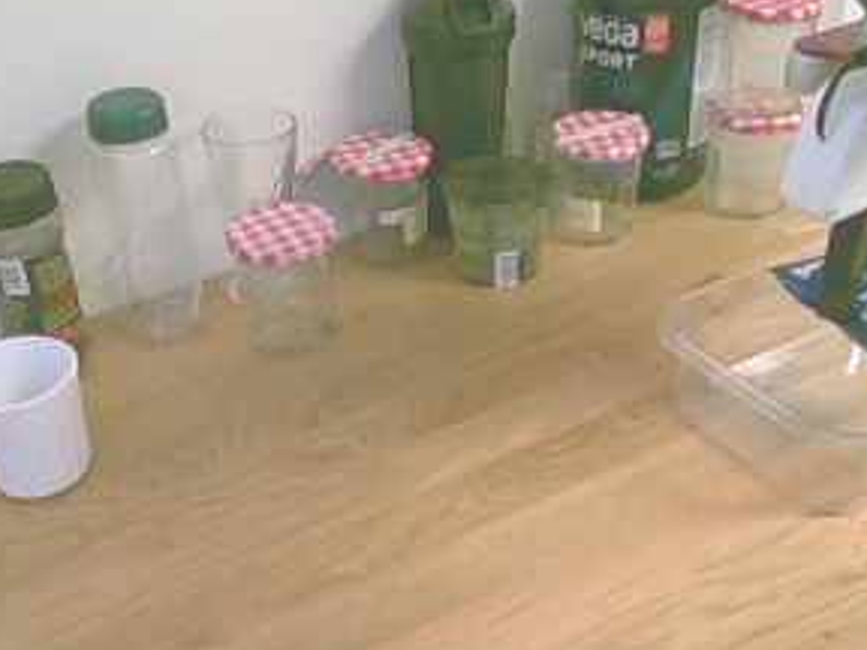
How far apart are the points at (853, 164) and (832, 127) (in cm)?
2.4
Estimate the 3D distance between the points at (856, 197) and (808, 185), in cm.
3.2
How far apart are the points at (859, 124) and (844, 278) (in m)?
0.14
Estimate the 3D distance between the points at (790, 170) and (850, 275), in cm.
11.2
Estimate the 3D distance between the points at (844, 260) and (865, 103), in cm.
13.5
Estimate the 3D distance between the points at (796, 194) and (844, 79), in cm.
6.7
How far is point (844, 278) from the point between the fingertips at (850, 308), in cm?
4.0
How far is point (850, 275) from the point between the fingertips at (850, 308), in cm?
4.4
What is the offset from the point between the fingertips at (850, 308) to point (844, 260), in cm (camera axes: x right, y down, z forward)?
-2.0, -2.7, -4.0
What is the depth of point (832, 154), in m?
0.64
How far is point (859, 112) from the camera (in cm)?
63.1
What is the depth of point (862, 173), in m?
0.66
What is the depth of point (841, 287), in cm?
75.3
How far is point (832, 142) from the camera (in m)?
0.64
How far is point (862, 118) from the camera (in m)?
0.63
